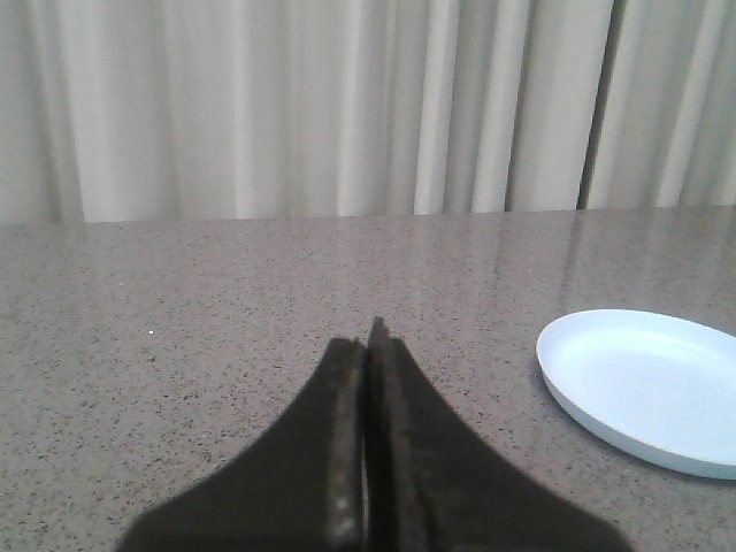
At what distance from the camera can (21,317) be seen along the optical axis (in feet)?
1.580

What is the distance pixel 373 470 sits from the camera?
0.319ft

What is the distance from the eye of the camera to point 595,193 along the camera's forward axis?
836mm

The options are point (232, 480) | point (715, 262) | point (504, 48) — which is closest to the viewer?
point (232, 480)

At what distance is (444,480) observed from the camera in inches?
2.71

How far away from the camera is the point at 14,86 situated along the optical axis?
0.649 m

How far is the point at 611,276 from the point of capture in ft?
1.996

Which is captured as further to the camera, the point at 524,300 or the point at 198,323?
the point at 524,300

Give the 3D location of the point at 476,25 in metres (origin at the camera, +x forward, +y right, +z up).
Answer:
(0.722, 0.137, 0.286)

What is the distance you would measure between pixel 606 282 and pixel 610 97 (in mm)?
324

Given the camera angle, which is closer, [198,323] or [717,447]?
[717,447]

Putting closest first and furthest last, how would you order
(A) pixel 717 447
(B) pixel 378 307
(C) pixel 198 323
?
(A) pixel 717 447, (C) pixel 198 323, (B) pixel 378 307

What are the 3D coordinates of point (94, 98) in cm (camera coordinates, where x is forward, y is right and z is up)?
(65.3, -31.5, 17.5)

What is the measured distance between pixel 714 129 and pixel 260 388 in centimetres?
77.6

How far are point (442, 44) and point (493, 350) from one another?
41.7 cm

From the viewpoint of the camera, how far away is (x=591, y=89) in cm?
77.3

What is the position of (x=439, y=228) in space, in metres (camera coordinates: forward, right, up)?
(0.736, 0.093, 0.029)

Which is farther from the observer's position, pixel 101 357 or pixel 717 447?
pixel 101 357

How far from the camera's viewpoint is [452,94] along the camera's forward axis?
2.423 ft

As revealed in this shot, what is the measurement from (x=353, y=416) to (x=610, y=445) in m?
0.328

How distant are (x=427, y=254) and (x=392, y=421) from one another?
56.5 cm

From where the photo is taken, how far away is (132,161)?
2.279ft

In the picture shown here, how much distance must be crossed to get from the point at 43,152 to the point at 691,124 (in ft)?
2.828
